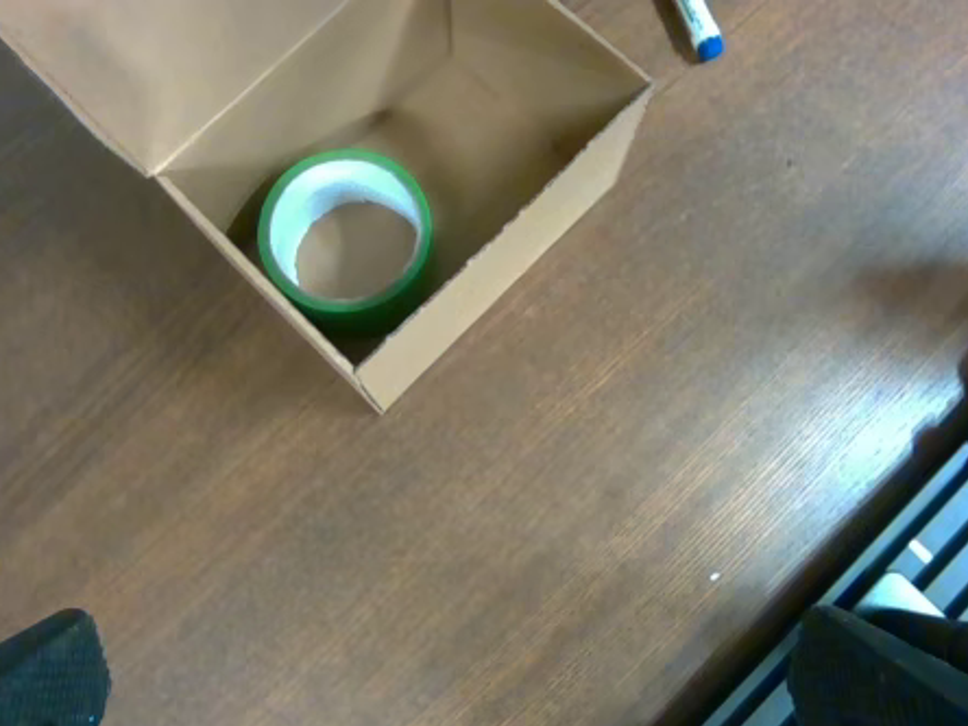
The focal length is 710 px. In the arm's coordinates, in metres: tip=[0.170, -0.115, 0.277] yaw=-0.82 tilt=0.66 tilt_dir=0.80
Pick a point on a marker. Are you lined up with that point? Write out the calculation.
Marker: pixel (705, 33)
Where the gripper would land if it went straight down: (474, 563)
Gap right in the image ≈ 0.137 m
Gap up in the image ≈ 0.308 m
Image right, in the arm's axes = (cos(yaw), sin(yaw)) = (cos(-0.82), sin(-0.82)) = (0.682, -0.731)
Image up, in the arm's axes = (-sin(yaw), cos(yaw)) = (0.731, 0.682)
Move = gap right × image right + gap up × image up = 0.137 × (0.682, -0.731) + 0.308 × (0.731, 0.682) = (0.319, 0.110) m
New position = tip + move = (0.170, -0.115) + (0.319, 0.110) = (0.489, -0.005) m
Length of the move = √(0.319² + 0.110²) = 0.337 m
Lined up (within 0.02 m)? 0.337 ≥ 0.02, so no
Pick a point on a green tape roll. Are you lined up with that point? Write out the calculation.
Green tape roll: pixel (341, 177)
Where the gripper would land if it went straight down: (474, 563)
Gap right in the image ≈ -0.072 m
Gap up in the image ≈ 0.204 m
Image right, in the arm's axes = (cos(yaw), sin(yaw)) = (cos(-0.82), sin(-0.82)) = (0.682, -0.731)
Image up, in the arm's axes = (-sin(yaw), cos(yaw)) = (0.731, 0.682)
Move = gap right × image right + gap up × image up = -0.072 × (0.682, -0.731) + 0.204 × (0.731, 0.682) = (0.100, 0.192) m
New position = tip + move = (0.170, -0.115) + (0.100, 0.192) = (0.270, 0.077) m
Length of the move = √(0.100² + 0.192²) = 0.216 m
Lined up (within 0.02 m)? 0.216 ≥ 0.02, so no
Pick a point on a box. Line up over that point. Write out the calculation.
Box: pixel (221, 88)
Where the gripper would land if it went straight down: (474, 563)
Gap right in the image ≈ -0.117 m
Gap up in the image ≈ 0.217 m
Image right, in the arm's axes = (cos(yaw), sin(yaw)) = (cos(-0.82), sin(-0.82)) = (0.682, -0.731)
Image up, in the arm's axes = (-sin(yaw), cos(yaw)) = (0.731, 0.682)
Move = gap right × image right + gap up × image up = -0.117 × (0.682, -0.731) + 0.217 × (0.731, 0.682) = (0.079, 0.234) m
New position = tip + move = (0.170, -0.115) + (0.079, 0.234) = (0.249, 0.119) m
Length of the move = √(0.079² + 0.234²) = 0.247 m
Lined up to begin with (within 0.02 m)? 0.247 ≥ 0.02, so no
